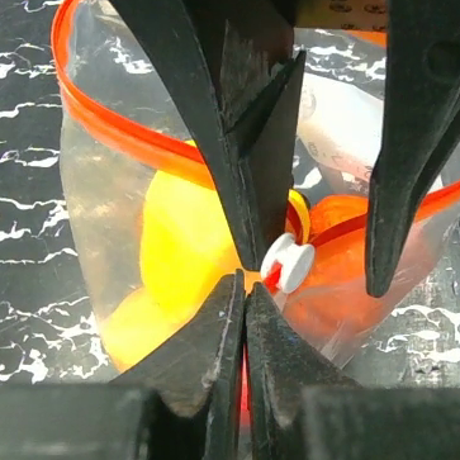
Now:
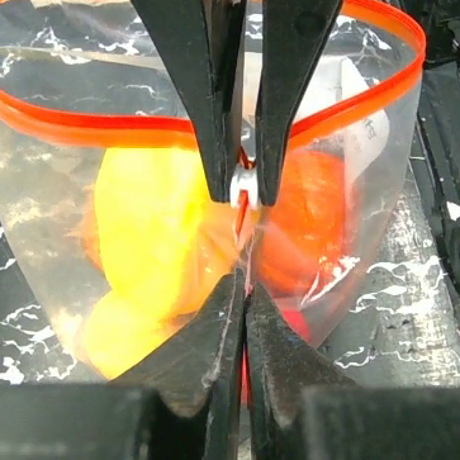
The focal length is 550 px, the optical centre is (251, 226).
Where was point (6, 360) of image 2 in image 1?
[33, 352]
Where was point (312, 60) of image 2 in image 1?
moved
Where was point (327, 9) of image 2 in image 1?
moved
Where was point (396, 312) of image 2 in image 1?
[426, 357]
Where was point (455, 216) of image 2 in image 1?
out of view
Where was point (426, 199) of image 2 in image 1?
out of view
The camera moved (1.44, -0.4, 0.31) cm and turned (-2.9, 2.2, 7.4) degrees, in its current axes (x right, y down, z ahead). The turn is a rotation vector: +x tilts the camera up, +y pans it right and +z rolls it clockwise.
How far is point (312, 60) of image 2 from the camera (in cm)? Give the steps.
Same point in image 1: it moved, so can't triangulate
Depth by eye ≈ 14.1 cm
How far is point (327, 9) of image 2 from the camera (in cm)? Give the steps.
Same point in image 1: it moved, so can't triangulate
Depth by eye ≈ 12.6 cm
